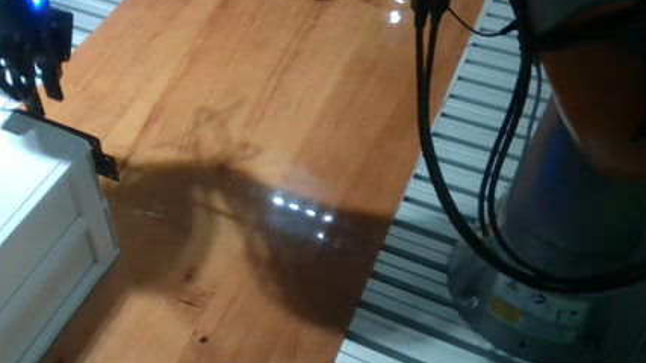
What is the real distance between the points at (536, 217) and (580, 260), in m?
0.056
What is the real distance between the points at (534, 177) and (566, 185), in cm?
3.0
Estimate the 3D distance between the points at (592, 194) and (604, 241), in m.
0.045
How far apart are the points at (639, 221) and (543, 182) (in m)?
0.089
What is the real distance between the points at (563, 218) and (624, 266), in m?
0.075
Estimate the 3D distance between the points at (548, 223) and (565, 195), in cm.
3.0
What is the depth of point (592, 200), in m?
0.654
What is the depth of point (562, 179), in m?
0.667
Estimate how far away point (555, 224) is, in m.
0.663
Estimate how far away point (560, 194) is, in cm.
66.5
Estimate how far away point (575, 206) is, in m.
0.658
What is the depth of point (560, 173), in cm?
66.8
